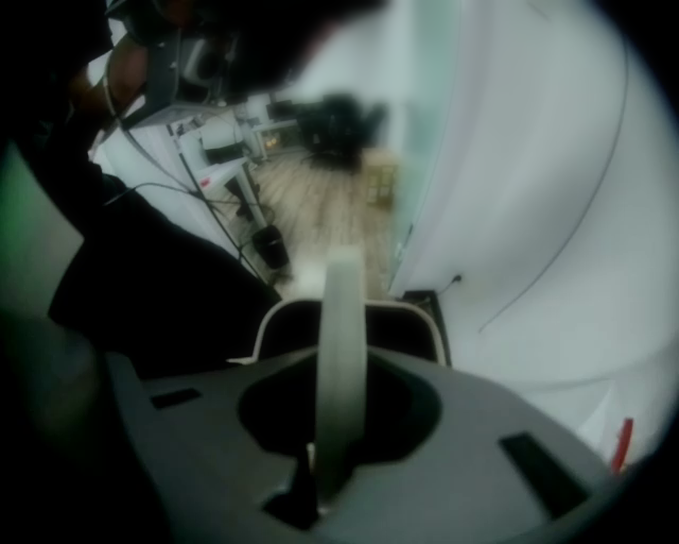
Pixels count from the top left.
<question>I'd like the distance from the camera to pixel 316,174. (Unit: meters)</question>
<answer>2.26m.</answer>
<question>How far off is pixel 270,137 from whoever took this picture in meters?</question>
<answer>3.19m.</answer>
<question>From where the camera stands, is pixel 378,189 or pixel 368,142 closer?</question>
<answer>Pixel 378,189.</answer>
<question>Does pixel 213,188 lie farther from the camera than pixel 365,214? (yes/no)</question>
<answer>No.</answer>
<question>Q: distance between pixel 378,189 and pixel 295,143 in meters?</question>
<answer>3.54m.</answer>
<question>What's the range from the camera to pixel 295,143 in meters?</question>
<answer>3.50m.</answer>
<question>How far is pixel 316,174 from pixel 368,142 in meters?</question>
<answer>0.93m.</answer>
